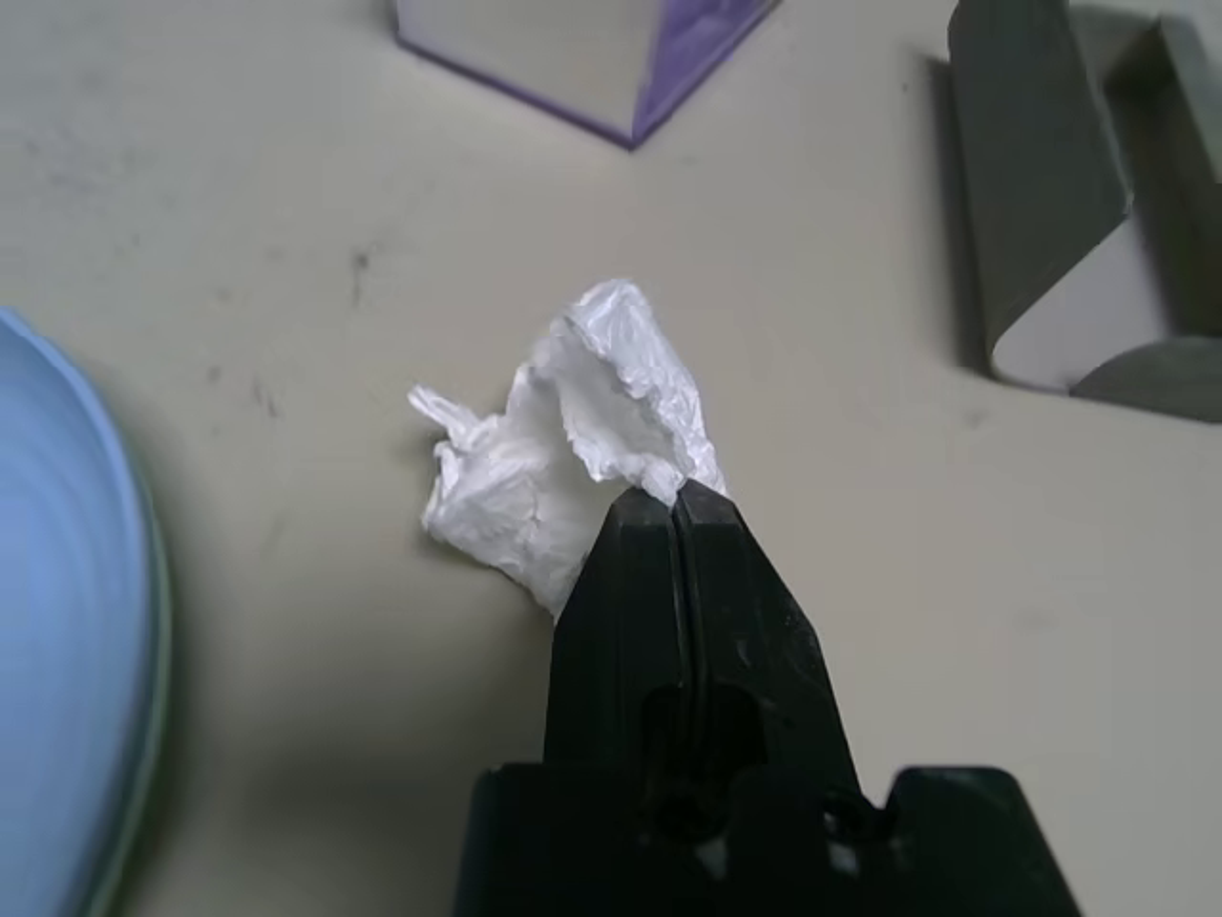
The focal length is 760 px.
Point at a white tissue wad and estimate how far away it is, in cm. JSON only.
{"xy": [600, 421], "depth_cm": 13.2}
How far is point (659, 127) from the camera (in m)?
0.250
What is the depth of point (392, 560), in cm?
16.1
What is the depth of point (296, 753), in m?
0.140
